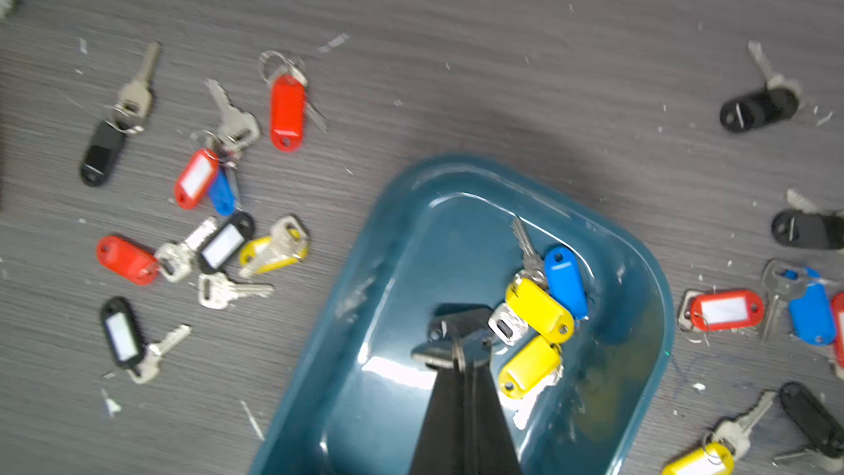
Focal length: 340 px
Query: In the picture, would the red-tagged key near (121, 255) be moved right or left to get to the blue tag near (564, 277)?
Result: right
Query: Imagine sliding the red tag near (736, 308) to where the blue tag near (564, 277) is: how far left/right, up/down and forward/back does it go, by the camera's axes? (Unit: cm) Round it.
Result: left 12, up 2, back 1
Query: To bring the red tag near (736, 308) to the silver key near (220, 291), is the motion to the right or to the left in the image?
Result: left
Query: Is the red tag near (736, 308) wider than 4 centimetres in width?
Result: Nope.
